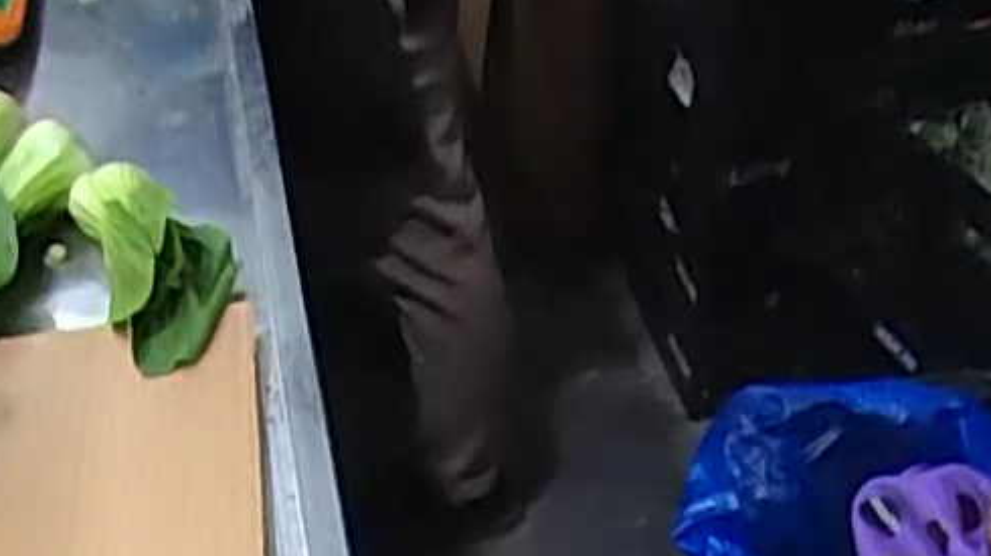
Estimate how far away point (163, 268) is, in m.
0.71
